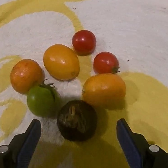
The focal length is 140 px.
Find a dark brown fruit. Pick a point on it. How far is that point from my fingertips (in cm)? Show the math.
Where the fingertips would meet: at (78, 124), depth ≈ 12.9 cm
Dark brown fruit: at (76, 119), depth ≈ 12.2 cm
Ahead = object depth − fingertip depth = 12.2 − 12.9 = -0.7 cm
Right of the fingertips ≈ -0.2 cm
Down from the fingertips ≈ -0.6 cm
Straight-line distance = √(ahead² + right² + down²) = √((-0.7)² + (-0.2)² + (-0.6)²) = 0.9 cm
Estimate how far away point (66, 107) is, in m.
0.131
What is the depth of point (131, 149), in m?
0.082
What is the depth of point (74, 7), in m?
0.193
